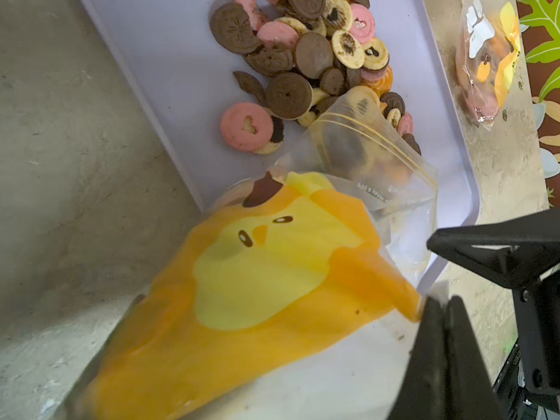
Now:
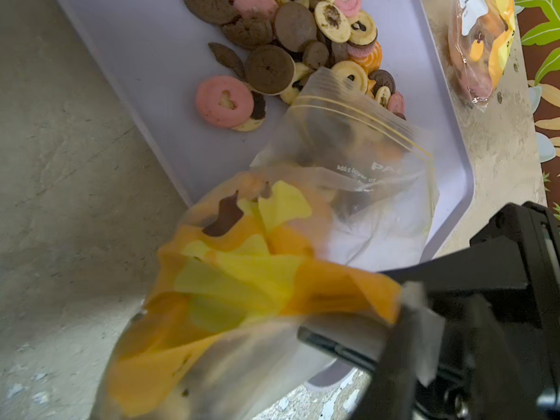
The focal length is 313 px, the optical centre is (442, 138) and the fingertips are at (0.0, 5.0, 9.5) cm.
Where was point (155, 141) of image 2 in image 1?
[183, 166]
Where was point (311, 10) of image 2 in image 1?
[328, 38]
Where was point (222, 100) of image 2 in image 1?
[244, 125]
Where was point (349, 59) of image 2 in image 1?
[362, 84]
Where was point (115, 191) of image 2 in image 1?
[145, 213]
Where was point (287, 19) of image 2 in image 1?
[306, 48]
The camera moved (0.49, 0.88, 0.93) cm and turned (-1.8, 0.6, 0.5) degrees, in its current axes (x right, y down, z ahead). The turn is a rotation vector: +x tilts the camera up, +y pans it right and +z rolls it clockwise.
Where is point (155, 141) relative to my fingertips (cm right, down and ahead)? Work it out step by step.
In image 1: (183, 166)
Lens distortion: small
Without the rotation = (183, 166) rotated by (1.8, -0.6, -0.5) degrees = (178, 159)
Disparity in x = 178 - 155 = 23 px
Pixels from centre = 178 - 442 = -264 px
Depth = (focal length × move right - pixels from centre × move ahead) / disparity = (313 × 0.49 - (-264) × 0.93) / 23 = (153.37 - (-245.52)) / 23 = 398.89 / 23 = 17.3 cm
Right of the camera = (x - centre x) × depth / focal length = (155 - 442) × 17.3 / 313 = -15.9 cm
Down from the camera = (y - centre y) × depth / focal length = (141 - 138) × 17.3 / 313 = 0.2 cm
From the fingertips = (right, down, depth) - fingertips = (-15.9, 0.2, 17.3) - (0.0, 5.0, 9.5) = (-15.9, -4.8, 7.8) cm
Between the fingers? no
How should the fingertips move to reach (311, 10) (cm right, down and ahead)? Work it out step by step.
In image 1: (328, 38)
Lens distortion: small, but non-square pixels can throw off triangulation
Depth ≈ 23.3 cm
Right of the camera ≈ -9.8 cm
Down from the camera ≈ -8.9 cm
From the fingertips = (right, down, depth) - fingertips = (-9.8, -8.9, 23.3) - (0.0, 5.0, 9.5) = (-9.8, -13.9, 13.8) cm
Between the fingers? no
